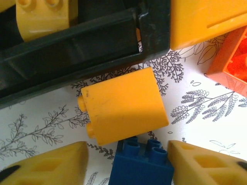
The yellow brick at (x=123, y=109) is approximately 3.8 centimeters in width.
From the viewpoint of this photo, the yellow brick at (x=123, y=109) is 7.7 centimeters away.
